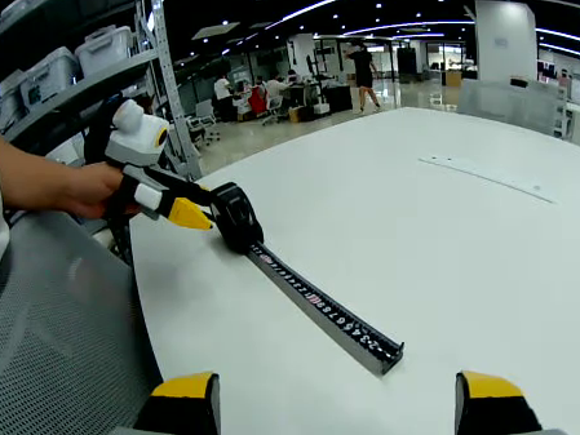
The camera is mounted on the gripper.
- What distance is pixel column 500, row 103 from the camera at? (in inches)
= 31.8
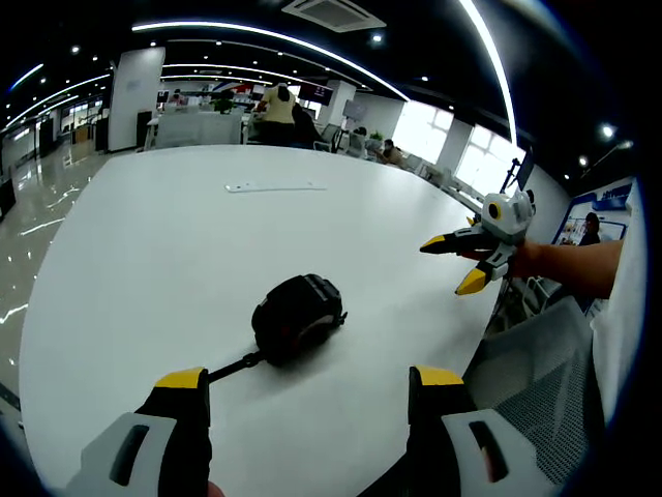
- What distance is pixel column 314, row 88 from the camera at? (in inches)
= 146.9
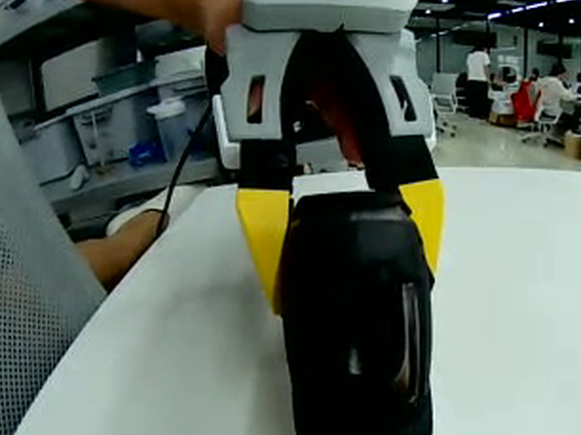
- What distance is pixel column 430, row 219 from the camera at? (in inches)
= 6.2
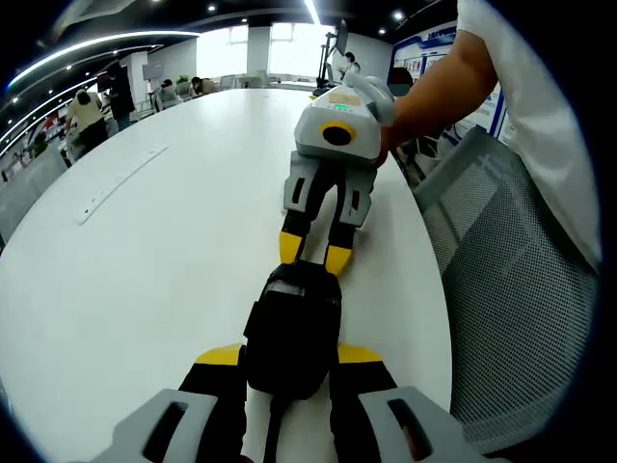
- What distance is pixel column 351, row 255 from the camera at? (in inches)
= 9.0
